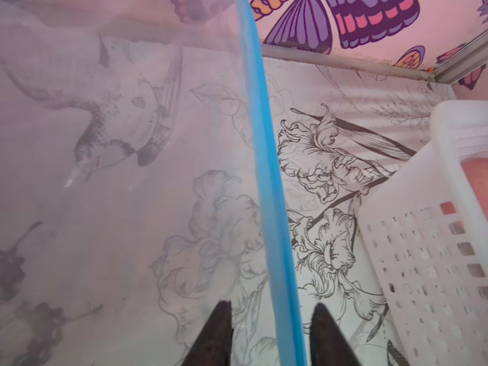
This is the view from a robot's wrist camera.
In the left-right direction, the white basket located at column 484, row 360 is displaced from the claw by 4.3 in to the right.
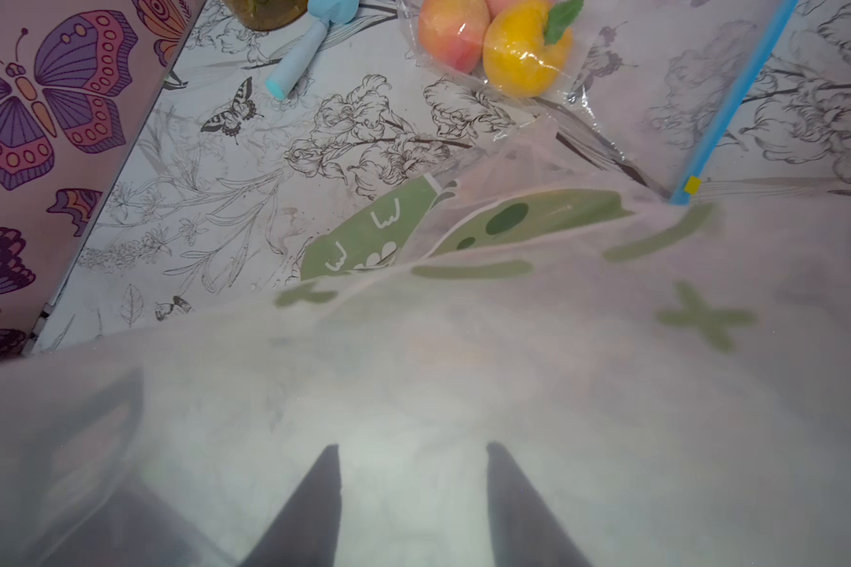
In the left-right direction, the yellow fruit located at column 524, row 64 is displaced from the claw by 3.6 in to the right.
